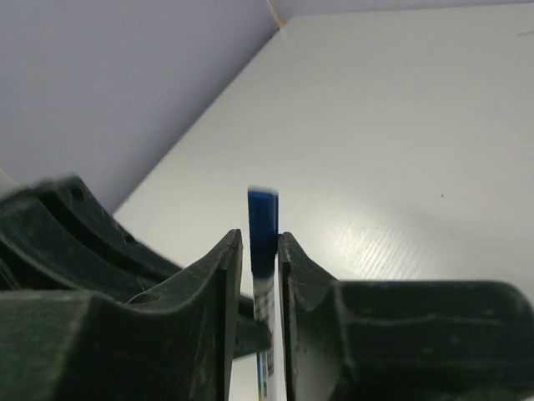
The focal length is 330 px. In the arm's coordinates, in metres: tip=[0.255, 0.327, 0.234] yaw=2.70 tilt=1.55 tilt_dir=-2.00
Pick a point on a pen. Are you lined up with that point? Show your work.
Pen: pixel (262, 200)
Going straight down, the gripper lands at: (266, 235)
Offset right in the image ≈ 0.009 m
Offset up in the image ≈ 0.001 m
Image right, in the arm's axes = (cos(yaw), sin(yaw)) = (cos(2.70), sin(2.70)) = (-0.904, 0.427)
Image up, in the arm's axes = (-sin(yaw), cos(yaw)) = (-0.427, -0.904)
Move = offset right * image right + offset up * image up = 0.009 * (-0.904, 0.427) + 0.001 * (-0.427, -0.904) = (-0.009, 0.003) m
Goal = tip + move = (0.255, 0.327) + (-0.009, 0.003) = (0.246, 0.330) m
Distance to move = sqrt((-0.009)^2 + 0.003^2) = 0.009 m
Lined up (within 0.02 m)? 0.009 < 0.02, so yes
